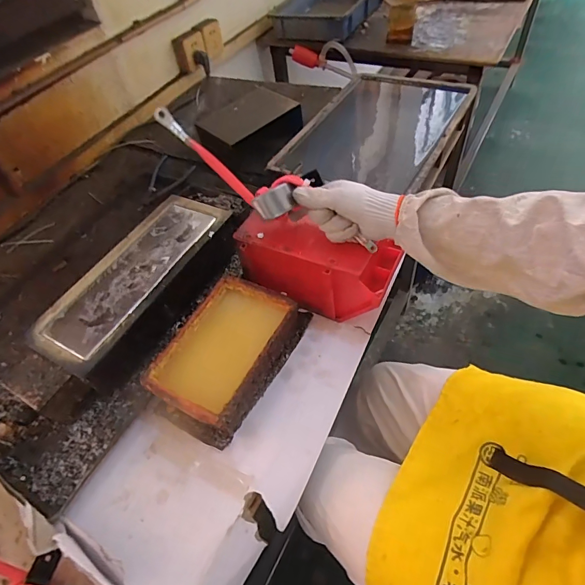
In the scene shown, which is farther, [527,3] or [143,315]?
[527,3]

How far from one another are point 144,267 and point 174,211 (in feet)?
0.430

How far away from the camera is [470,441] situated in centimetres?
48.6

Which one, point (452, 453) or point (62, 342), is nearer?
point (452, 453)

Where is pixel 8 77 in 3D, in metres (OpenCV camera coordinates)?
(-0.604, -0.457, 0.824)

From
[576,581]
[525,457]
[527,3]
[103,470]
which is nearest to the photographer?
[576,581]

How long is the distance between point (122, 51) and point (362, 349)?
0.991 meters

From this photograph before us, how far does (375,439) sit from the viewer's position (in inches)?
25.66

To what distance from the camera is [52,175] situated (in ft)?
3.139

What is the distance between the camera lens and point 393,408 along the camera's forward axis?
60.1 centimetres

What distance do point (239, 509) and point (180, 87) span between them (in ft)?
3.826

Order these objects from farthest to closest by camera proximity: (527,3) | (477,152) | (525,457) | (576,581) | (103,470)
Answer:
(477,152) > (527,3) > (103,470) > (525,457) > (576,581)

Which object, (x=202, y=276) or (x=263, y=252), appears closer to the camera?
(x=263, y=252)

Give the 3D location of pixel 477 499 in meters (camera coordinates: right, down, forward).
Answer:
(0.213, 0.238, 0.446)

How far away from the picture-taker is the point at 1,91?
81.9 cm

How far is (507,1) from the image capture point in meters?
1.362

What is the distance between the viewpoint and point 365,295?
0.529 metres

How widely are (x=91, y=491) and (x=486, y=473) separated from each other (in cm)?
48.3

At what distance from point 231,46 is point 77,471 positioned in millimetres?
1350

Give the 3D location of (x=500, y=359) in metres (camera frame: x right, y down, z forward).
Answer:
(0.738, 0.238, 1.371)

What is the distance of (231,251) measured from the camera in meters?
0.678

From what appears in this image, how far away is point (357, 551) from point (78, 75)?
1.133m

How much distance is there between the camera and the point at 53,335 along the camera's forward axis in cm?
54.2
